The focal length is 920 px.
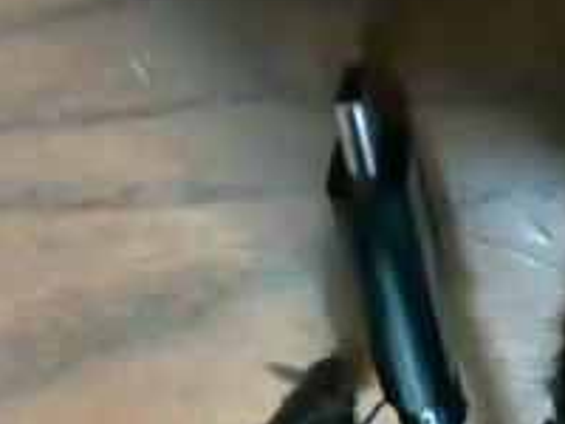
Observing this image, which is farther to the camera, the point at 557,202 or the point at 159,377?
the point at 159,377

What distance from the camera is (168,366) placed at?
4.41 inches

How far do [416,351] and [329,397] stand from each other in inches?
0.44

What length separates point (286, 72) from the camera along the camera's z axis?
2.99 inches

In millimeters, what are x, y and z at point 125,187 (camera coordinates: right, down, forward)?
(-15, -3, 92)

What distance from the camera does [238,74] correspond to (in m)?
0.078

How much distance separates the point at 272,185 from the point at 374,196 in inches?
0.51

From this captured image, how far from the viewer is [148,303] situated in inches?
4.10

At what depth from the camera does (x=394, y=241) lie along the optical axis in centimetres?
7.8

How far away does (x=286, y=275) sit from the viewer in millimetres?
94

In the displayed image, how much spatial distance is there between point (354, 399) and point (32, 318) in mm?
38

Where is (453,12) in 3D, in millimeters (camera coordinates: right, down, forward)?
(13, -15, 67)

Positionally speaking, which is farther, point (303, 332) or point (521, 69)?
point (303, 332)

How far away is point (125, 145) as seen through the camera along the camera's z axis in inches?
3.45

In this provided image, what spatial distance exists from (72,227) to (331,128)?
0.108ft

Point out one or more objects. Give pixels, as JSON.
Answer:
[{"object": "cable", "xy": [394, 303]}]

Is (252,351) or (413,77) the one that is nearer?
(413,77)

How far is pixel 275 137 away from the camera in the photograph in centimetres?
8.2
